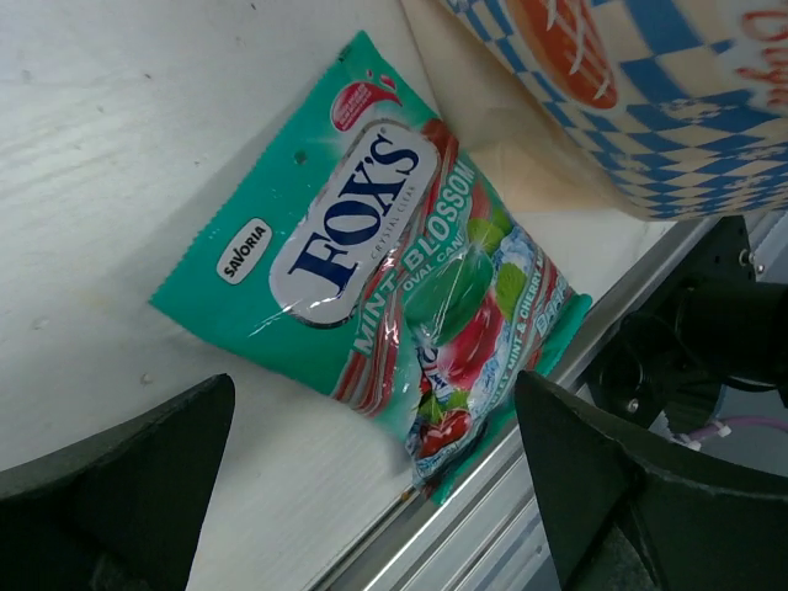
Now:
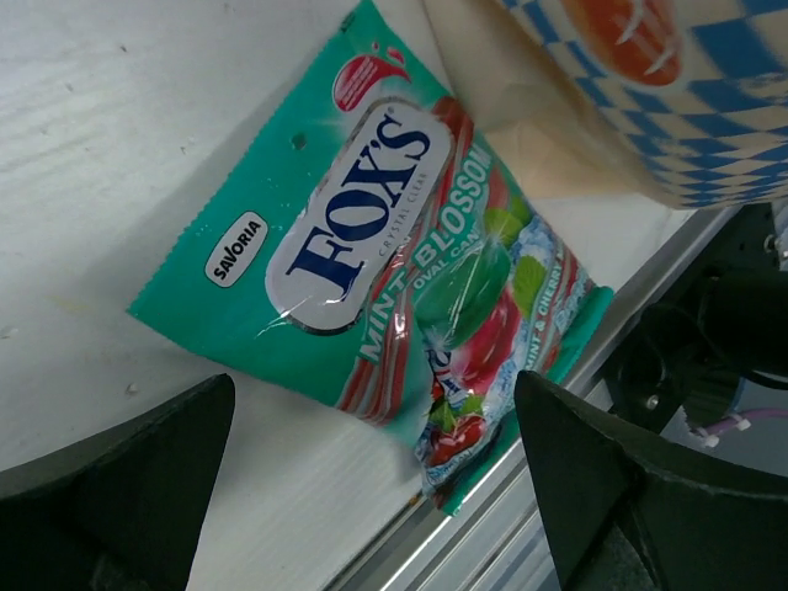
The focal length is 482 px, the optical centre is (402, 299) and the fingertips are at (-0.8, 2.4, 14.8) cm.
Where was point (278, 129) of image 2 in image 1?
[282, 147]
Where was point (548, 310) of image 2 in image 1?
[529, 314]
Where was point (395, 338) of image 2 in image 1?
[386, 335]
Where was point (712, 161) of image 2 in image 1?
[662, 174]
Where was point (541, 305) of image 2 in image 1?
[522, 309]
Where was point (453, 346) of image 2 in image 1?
[440, 343]
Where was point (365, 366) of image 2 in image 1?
[358, 359]
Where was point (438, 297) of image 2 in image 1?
[426, 298]
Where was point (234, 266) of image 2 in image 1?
[242, 266]
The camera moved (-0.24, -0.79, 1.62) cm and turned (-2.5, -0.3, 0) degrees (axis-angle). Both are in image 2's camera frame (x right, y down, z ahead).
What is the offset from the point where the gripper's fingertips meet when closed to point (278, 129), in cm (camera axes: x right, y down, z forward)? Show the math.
In image 1: (282, 147)
Lens distortion: small
With the camera's turn undone = (282, 147) rotated by (2.5, 0.3, 0) degrees = (283, 124)
Parallax in x = 283 − 278 = 5 px, too small to triangulate
Depth by eye ≈ 14.8 cm
Right of the camera = (x − centre x) × depth / focal length = (278 − 402) × 14.8 / 482 = -3.8 cm
Down from the camera = (y − centre y) × depth / focal length = (129 − 299) × 14.8 / 482 = -5.2 cm
Offset = (right, down, depth) − fingertips = (-3.8, -5.2, 14.8) − (-0.8, 2.4, 14.8) = (-3.0, -7.6, 0.0) cm
If I closed now, would that point be between the fingertips? no
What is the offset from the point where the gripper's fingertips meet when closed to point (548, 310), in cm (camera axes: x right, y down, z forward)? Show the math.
In image 1: (529, 314)
Lens distortion: small
With the camera's turn undone = (529, 314) rotated by (2.5, 0.3, 0) degrees = (532, 293)
Parallax in y = 293 − 310 = -17 px
Pixels from centre = 293 − 299 = -6 px
Depth = (focal length × move down − pixels from centre × move ahead) / parallax = (482 × (-0.79) − (-6) × 1.62) / (-17) = (-380.78 − (-9.72)) / (-17) = -371.06 / (-17) = 21.8 cm
Right of the camera = (x − centre x) × depth / focal length = (548 − 402) × 21.8 / 482 = 6.6 cm
Down from the camera = (y − centre y) × depth / focal length = (310 − 299) × 21.8 / 482 = 0.5 cm
Offset = (right, down, depth) − fingertips = (6.6, 0.5, 21.8) − (-0.8, 2.4, 14.8) = (7.4, -1.9, 7.0) cm
If I closed now, would that point be between the fingertips? no
